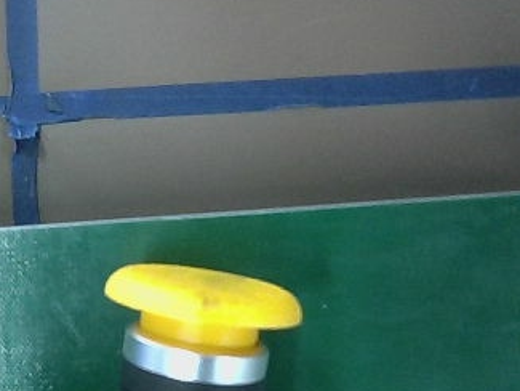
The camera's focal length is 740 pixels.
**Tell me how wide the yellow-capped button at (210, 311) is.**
18 millimetres

